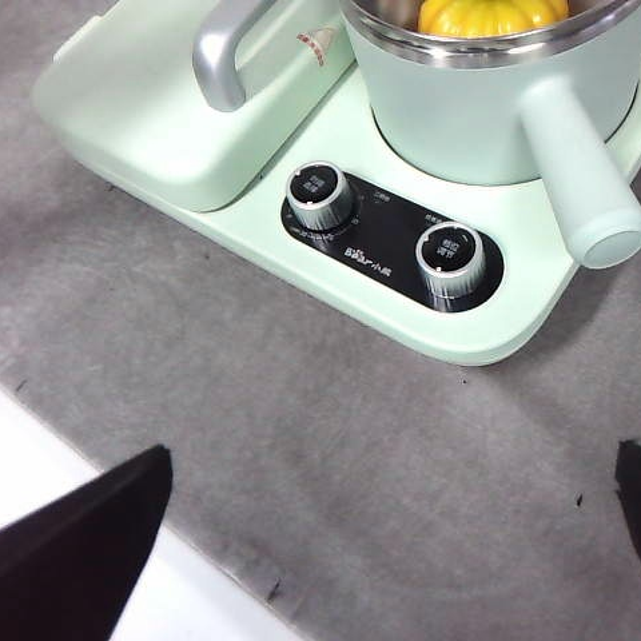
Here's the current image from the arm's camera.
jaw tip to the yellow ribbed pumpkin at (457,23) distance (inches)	10.6
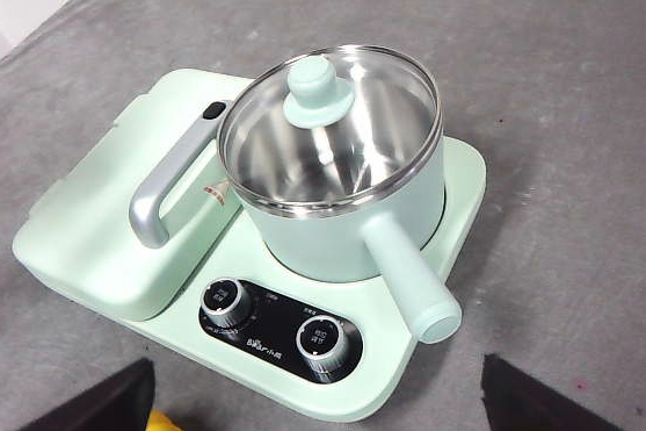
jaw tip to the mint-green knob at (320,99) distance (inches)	9.6
